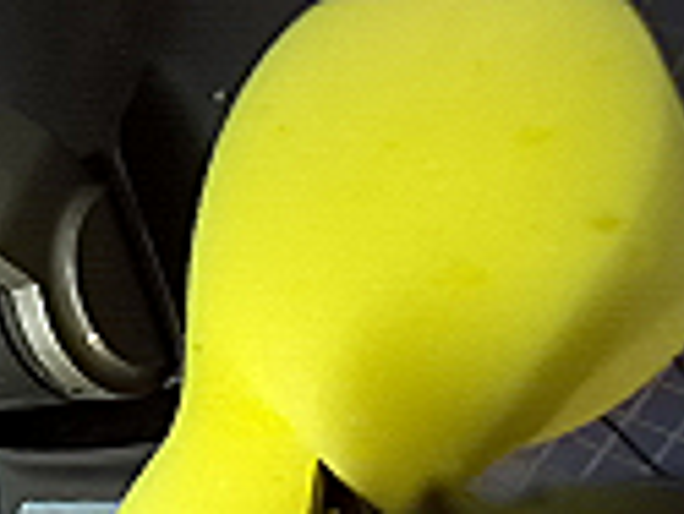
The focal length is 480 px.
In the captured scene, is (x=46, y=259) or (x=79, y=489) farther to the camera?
(x=79, y=489)

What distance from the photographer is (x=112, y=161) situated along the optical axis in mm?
234

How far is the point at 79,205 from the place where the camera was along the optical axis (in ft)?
0.714

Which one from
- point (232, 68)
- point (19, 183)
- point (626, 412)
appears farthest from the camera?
point (626, 412)

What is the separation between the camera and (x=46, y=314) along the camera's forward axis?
200 mm

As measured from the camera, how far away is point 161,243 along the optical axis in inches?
9.72

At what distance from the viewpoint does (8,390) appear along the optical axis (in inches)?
8.81

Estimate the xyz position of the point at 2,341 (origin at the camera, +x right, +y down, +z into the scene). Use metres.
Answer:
(-0.158, 0.040, 0.205)

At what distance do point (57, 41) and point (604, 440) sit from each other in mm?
696

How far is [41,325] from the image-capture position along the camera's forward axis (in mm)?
200

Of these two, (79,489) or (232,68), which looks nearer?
(232,68)

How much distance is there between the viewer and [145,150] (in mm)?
245

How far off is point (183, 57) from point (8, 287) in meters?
0.150

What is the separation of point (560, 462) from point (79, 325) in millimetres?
615

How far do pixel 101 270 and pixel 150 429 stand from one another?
0.127 m

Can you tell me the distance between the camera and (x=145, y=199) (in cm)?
24.2

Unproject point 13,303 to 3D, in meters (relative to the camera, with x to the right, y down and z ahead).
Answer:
(-0.147, 0.021, 0.198)
